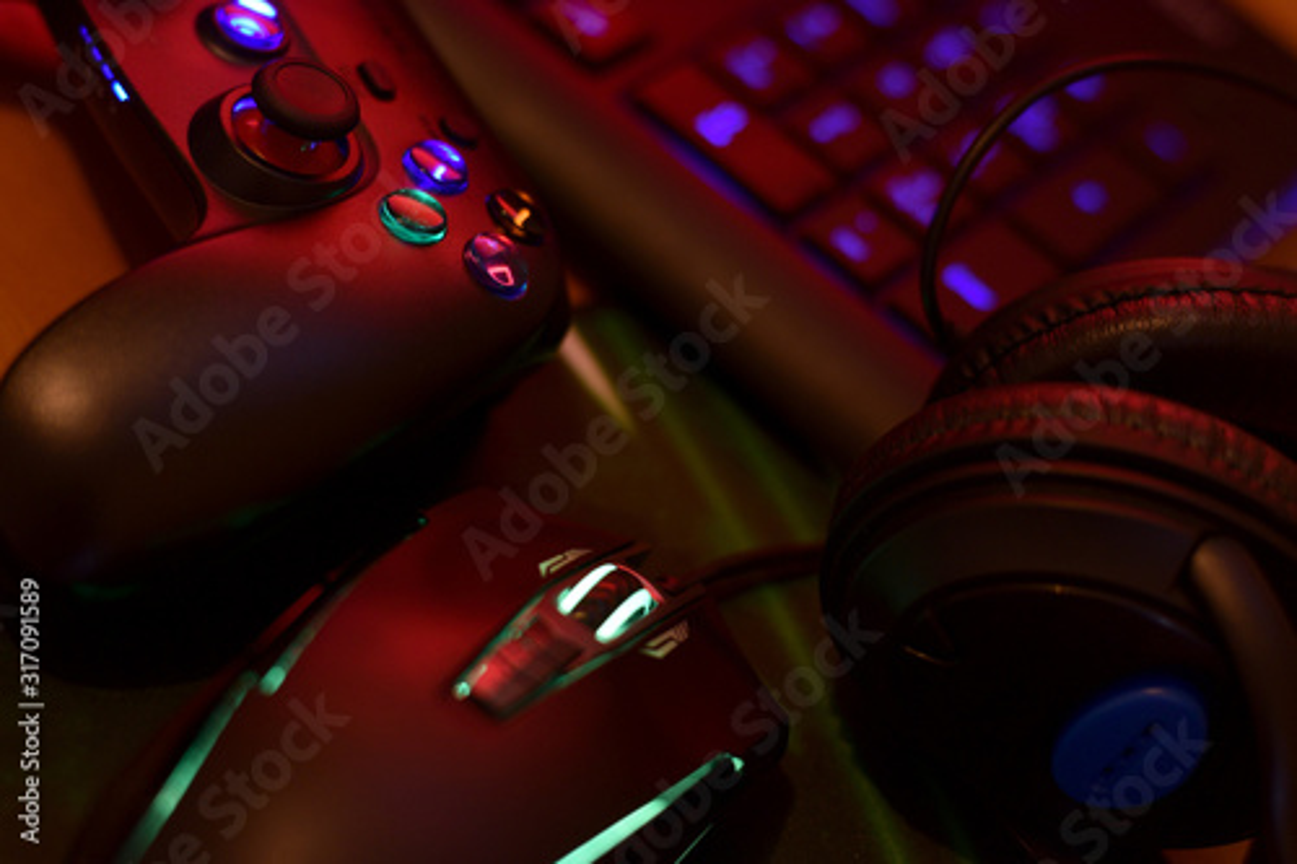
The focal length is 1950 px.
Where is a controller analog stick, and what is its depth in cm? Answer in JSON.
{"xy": [307, 99], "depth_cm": 29.5}
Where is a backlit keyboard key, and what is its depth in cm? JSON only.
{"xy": [737, 138], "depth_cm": 34.8}
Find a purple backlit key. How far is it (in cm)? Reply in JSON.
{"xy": [1085, 203], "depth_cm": 35.4}
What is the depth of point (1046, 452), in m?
0.261
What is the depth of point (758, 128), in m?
0.350
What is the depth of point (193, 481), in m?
0.272
